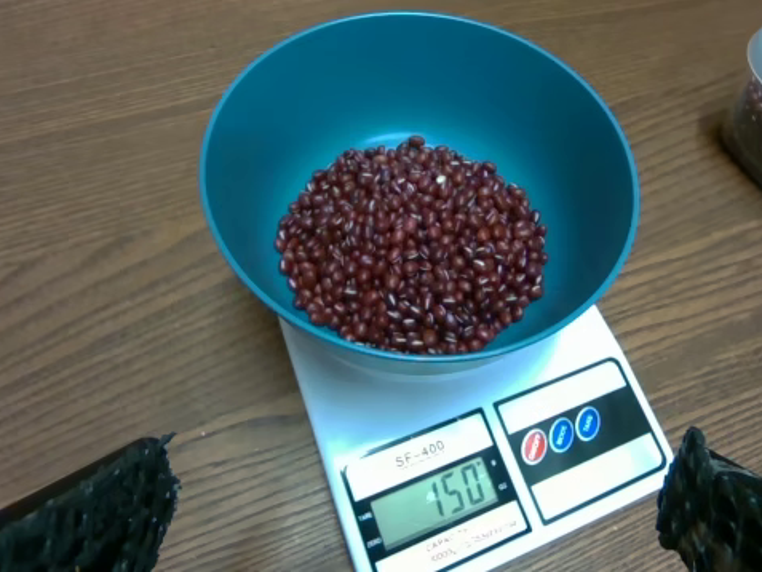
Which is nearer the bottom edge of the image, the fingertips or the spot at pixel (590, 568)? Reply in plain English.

The spot at pixel (590, 568) is closer to the bottom edge than the fingertips.

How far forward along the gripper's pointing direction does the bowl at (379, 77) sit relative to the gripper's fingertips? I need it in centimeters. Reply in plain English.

Still 20.1 centimetres.

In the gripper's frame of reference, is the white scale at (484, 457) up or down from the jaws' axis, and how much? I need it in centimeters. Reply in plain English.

For the arm to point straight at the white scale at (484, 457), its up/down shift in the tool frame is 9.7 centimetres down.

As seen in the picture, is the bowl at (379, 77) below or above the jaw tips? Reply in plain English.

In the picture, the bowl at (379, 77) is above the jaw tips.

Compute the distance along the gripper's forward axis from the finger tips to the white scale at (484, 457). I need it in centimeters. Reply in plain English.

About 10.2 centimetres along the axis.

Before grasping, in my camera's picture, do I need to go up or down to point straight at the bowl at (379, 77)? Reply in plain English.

Head up to aim at the bowl at (379, 77).

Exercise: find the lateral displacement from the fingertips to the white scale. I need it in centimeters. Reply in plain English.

2.5 centimetres right to line up with the white scale.

